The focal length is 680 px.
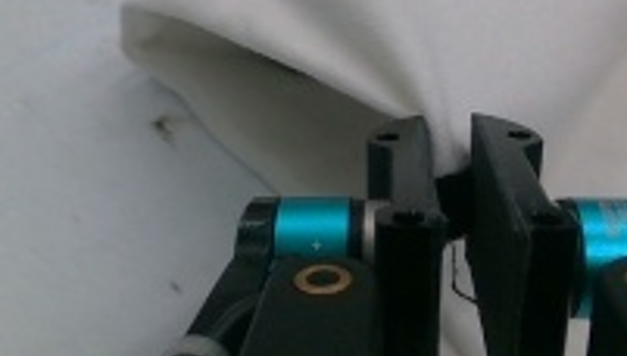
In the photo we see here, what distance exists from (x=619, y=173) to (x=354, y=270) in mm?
128

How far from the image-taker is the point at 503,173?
90mm

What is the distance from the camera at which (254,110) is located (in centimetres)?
17.1

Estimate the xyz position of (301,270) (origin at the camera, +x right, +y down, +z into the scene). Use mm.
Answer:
(-1, 10, 75)

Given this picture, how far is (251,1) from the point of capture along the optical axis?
138 mm

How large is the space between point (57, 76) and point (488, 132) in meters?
0.122

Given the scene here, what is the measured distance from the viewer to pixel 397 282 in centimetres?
8.3

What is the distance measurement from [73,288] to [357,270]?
95mm

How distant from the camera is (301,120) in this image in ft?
0.559

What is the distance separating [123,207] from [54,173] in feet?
0.062

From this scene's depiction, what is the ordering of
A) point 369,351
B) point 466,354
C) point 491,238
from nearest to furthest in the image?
point 369,351, point 491,238, point 466,354

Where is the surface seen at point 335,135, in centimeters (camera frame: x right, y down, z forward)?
(0.6, -1.0, 16.8)

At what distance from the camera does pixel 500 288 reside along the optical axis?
8.7cm

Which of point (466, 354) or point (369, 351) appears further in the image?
point (466, 354)

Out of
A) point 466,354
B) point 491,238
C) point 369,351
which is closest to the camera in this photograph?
point 369,351

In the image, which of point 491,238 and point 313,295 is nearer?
point 313,295

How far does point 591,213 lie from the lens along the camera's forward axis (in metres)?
0.084

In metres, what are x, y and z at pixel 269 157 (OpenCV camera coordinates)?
(-0.010, -0.005, 0.168)

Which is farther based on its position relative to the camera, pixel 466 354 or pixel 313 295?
pixel 466 354

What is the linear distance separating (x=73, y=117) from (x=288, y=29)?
0.228 feet

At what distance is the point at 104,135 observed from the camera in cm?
17.2

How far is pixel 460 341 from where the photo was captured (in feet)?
0.465
